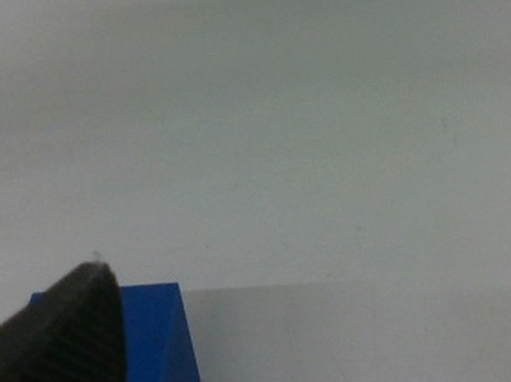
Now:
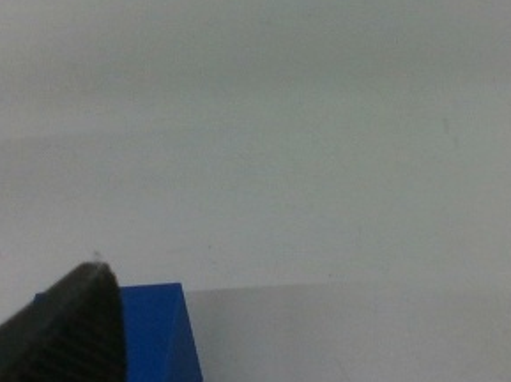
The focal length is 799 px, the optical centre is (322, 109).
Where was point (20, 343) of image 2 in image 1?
on the gripper
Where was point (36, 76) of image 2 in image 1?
[34, 75]
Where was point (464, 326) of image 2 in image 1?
[462, 325]
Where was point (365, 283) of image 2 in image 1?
[363, 283]
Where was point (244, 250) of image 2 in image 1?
[243, 249]
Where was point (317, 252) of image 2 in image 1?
[315, 251]
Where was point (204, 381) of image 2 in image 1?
[202, 380]
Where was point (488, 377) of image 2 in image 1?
[487, 377]
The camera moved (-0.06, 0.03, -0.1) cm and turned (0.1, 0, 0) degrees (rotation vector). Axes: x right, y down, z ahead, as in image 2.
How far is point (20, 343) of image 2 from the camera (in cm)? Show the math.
In image 1: it moves with the camera, so can't triangulate
Estimated depth: about 9.0 cm
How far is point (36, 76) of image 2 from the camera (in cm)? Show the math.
In image 1: (34, 75)
Lens distortion: small
With the camera's turn undone = (34, 75) rotated by (-0.1, 0, 0) degrees = (34, 76)
Parallax in x = 34 - 36 = -2 px, too small to triangulate
Estimated depth: about 50.7 cm
